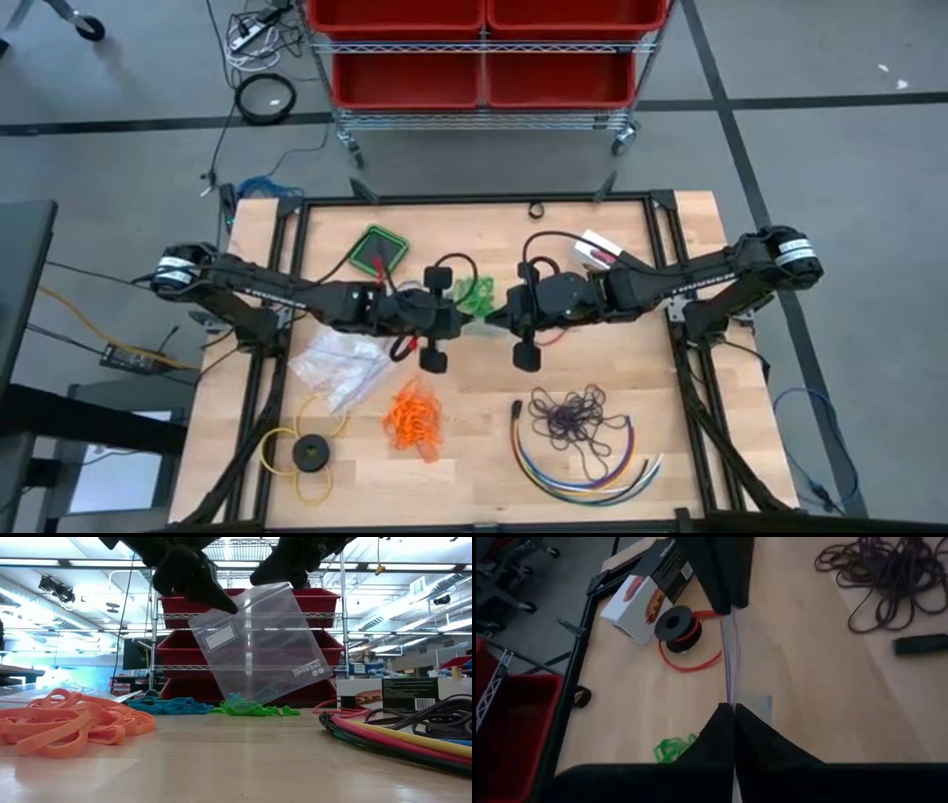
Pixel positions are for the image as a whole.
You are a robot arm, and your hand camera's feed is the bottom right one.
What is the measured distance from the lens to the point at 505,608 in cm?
307.6

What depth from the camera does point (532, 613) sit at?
2.73 meters

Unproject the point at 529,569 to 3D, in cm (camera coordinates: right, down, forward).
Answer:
(-264.3, -147.6, 339.3)

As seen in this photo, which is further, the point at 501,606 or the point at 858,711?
the point at 501,606

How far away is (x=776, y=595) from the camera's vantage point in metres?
0.34

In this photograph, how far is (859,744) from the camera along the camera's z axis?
21.7 cm

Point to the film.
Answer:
[729,663]

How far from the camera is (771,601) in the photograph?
34.3 cm

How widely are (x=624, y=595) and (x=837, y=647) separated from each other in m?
0.32

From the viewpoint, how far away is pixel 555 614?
95.64 inches

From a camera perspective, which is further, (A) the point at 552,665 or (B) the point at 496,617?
(B) the point at 496,617

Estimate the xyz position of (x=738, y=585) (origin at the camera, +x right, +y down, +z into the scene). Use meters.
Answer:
(0.008, -0.028, 0.077)

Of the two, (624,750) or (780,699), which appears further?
(624,750)

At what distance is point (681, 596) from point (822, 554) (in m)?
0.24

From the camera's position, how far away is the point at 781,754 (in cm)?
6.3

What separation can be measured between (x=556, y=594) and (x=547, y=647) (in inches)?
34.25

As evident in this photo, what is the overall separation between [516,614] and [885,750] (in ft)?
12.63

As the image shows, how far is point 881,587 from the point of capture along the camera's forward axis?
271 mm
